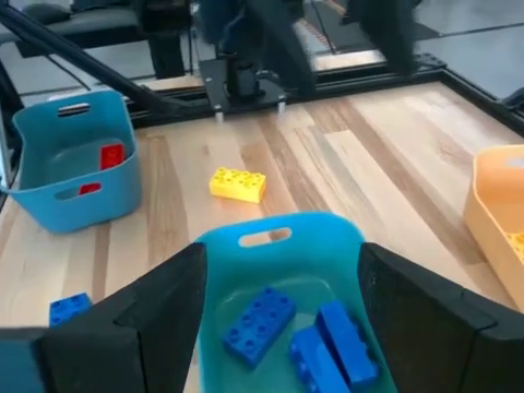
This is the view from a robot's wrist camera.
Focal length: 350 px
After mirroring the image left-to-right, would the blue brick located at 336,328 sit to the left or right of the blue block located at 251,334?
left
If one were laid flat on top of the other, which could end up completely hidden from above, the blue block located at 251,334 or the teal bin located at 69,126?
the blue block
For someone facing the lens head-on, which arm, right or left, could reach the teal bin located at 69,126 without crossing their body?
right
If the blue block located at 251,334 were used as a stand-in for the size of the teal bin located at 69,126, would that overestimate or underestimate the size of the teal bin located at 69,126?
underestimate
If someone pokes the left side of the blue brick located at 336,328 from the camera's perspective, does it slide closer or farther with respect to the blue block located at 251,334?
farther
